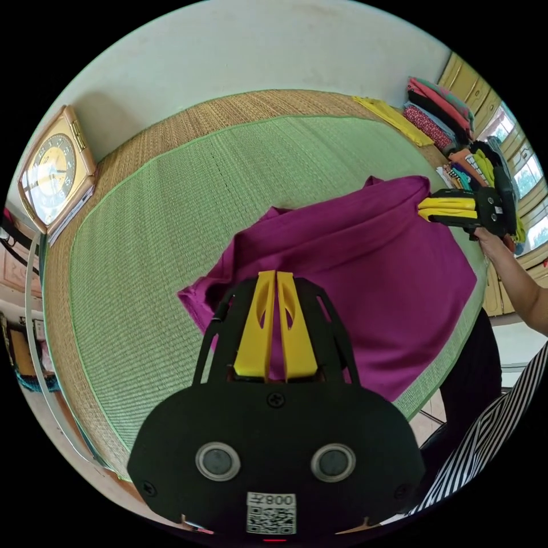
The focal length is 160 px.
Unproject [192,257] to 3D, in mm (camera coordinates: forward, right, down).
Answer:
(188, -108, -29)

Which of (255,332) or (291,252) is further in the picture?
(291,252)

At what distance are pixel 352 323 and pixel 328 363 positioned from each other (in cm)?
13.0

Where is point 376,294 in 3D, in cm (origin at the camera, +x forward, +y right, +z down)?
(18.2, 12.8, 1.9)

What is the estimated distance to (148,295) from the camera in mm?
174

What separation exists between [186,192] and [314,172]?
0.209 meters

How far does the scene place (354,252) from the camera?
0.188 m

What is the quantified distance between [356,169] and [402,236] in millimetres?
151

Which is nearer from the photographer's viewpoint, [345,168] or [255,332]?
[255,332]

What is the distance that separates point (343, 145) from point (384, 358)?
15.67 inches

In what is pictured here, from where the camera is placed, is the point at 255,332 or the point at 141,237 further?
the point at 141,237

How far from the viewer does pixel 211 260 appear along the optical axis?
190 mm

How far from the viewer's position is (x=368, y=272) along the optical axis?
0.188 metres

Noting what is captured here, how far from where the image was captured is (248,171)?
0.719ft

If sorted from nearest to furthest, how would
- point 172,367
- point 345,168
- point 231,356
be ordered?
point 231,356 < point 172,367 < point 345,168

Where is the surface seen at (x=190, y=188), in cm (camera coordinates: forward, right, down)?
(20.9, -13.7, -14.5)

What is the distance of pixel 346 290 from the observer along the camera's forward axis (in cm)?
18.1

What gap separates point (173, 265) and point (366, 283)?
0.249 m

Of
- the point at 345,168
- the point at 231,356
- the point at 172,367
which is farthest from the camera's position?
the point at 345,168

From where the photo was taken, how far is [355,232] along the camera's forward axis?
192 millimetres

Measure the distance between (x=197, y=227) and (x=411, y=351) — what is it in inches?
13.75

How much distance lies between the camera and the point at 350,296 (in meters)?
0.180

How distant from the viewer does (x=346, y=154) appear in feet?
0.811
